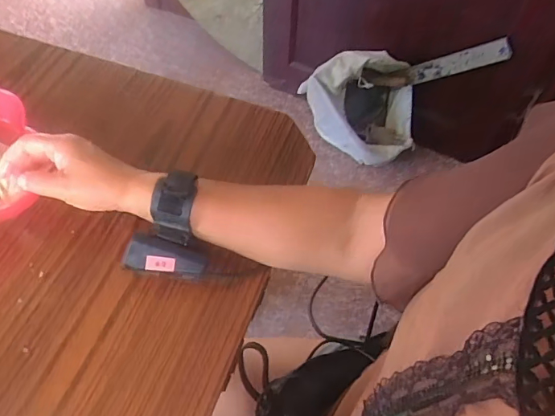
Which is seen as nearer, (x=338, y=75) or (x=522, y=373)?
(x=522, y=373)

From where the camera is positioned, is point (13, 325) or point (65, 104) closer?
point (13, 325)

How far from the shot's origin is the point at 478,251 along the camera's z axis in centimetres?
25.3

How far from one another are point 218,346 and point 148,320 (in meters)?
0.07

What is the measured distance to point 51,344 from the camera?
38.0cm

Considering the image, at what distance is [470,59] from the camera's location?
115.5 centimetres

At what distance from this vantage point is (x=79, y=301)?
404 millimetres

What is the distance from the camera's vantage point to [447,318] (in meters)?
0.25

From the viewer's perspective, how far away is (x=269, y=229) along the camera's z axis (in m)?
0.40

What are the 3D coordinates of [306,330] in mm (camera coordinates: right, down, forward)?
(73, 312, 1152)

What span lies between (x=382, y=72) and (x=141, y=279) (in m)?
1.05

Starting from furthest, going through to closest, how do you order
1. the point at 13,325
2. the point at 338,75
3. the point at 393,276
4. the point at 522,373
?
the point at 338,75 → the point at 13,325 → the point at 393,276 → the point at 522,373

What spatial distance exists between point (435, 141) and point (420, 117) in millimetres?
116

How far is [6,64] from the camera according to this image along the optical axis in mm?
553

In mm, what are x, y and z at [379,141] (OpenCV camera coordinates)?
(305, -199, 1361)

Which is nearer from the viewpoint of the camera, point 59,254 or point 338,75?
point 59,254

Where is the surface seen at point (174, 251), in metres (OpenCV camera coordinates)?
(-0.090, 0.038, 0.393)

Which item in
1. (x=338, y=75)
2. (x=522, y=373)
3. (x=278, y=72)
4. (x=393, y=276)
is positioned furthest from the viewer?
(x=278, y=72)

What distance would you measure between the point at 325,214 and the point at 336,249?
31 millimetres

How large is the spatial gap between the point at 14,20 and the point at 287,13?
3.736 feet

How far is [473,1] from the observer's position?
1.11 m

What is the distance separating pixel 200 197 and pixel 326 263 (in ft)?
0.41

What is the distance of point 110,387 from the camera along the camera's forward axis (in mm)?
365
